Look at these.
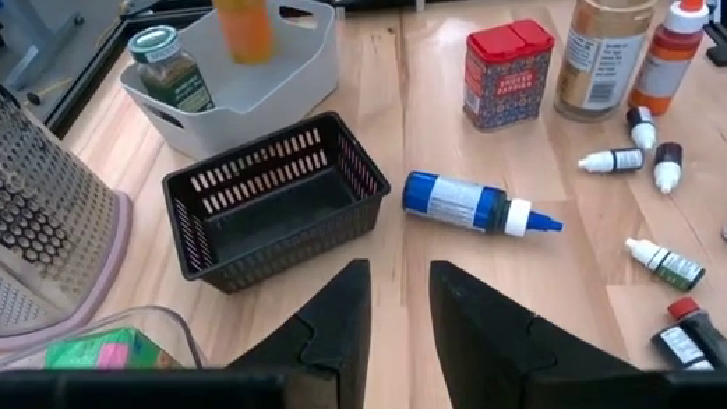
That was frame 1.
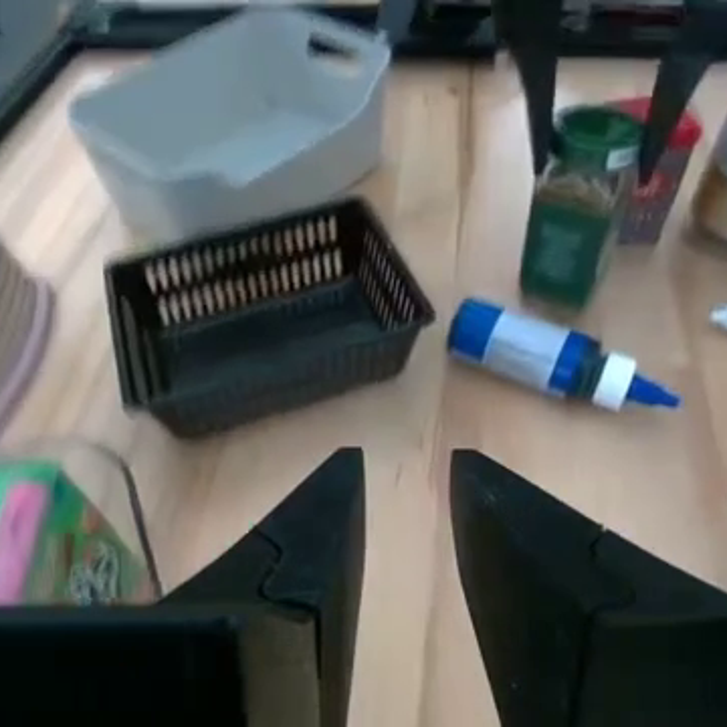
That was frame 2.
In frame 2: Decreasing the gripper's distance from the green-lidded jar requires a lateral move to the right.
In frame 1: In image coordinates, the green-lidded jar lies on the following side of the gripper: left.
